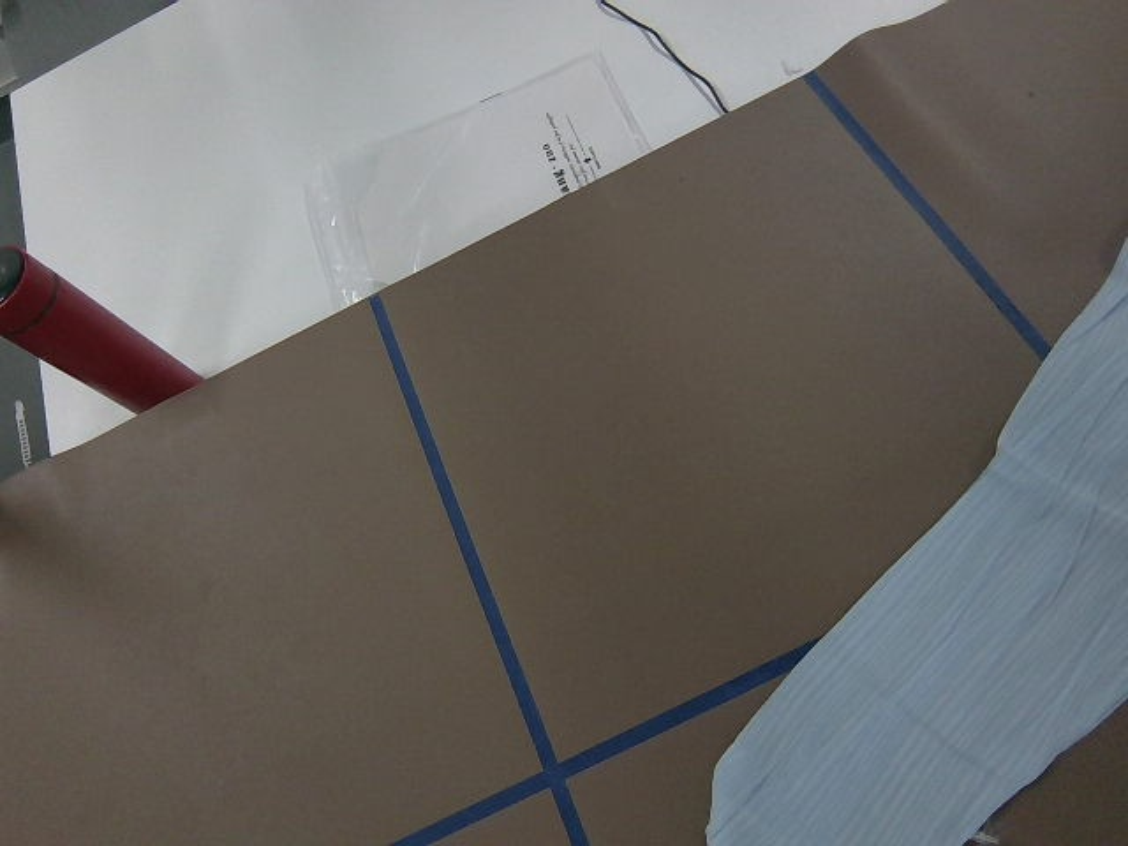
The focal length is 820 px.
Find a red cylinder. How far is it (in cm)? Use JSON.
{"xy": [48, 316], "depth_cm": 59.5}
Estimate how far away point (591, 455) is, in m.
0.58
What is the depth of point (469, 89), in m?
0.90
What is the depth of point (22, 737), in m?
0.59
